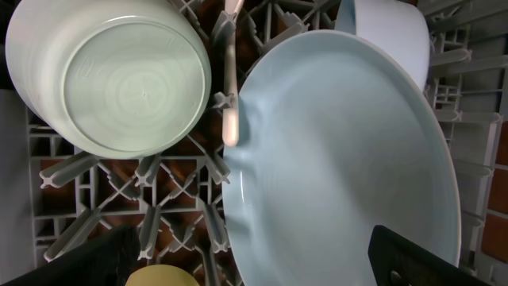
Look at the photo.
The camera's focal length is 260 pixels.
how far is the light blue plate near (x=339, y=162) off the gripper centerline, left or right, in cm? right 5.3 cm
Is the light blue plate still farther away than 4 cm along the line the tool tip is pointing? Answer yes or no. yes
